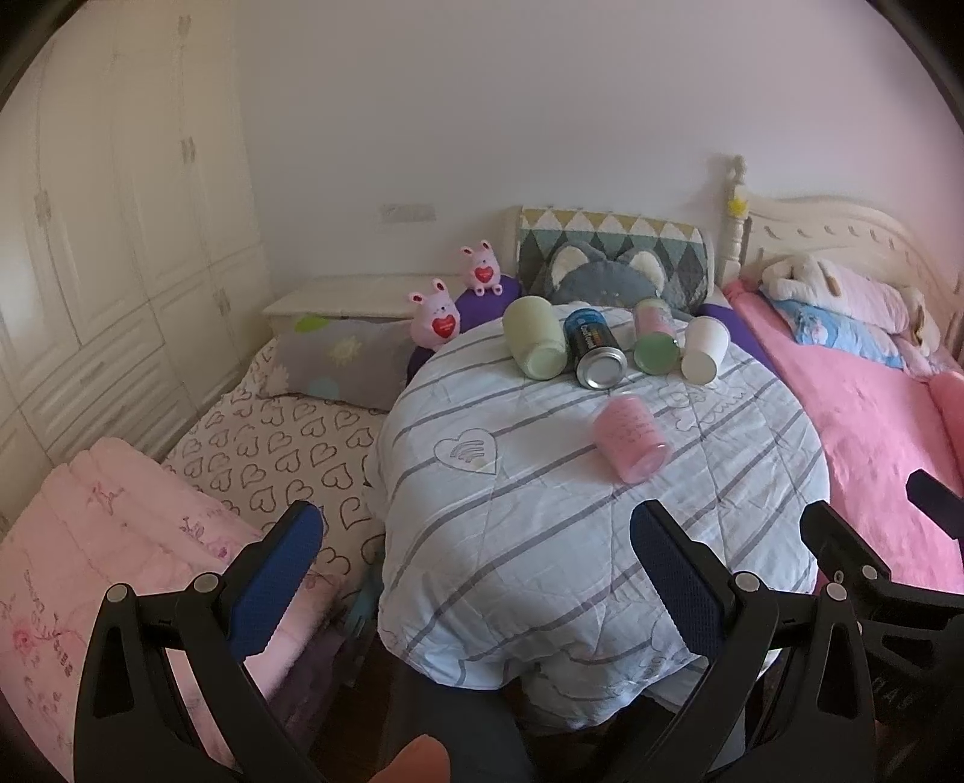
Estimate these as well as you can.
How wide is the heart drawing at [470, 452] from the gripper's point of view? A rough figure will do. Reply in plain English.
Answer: Around 0.06 m, I'd say.
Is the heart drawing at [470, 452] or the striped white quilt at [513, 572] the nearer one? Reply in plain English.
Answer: The striped white quilt, I think.
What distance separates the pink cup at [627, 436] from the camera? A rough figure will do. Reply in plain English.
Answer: 0.31 m or so.
